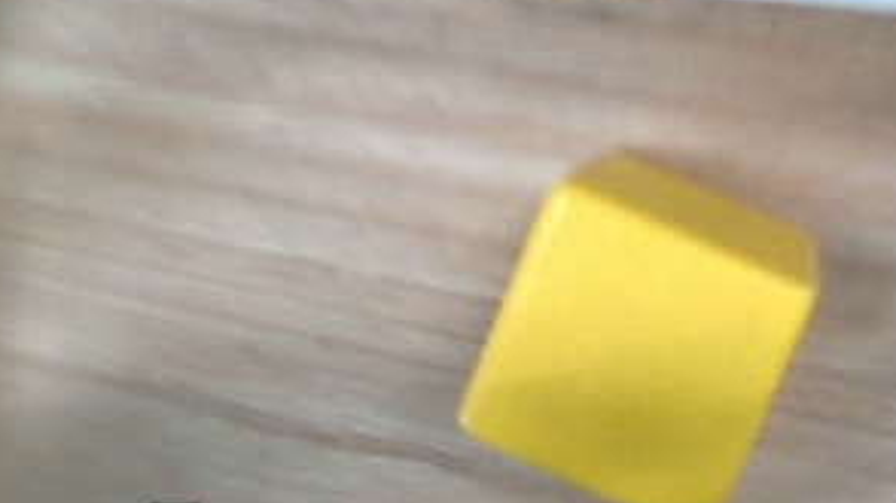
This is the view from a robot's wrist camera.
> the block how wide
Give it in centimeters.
4.8
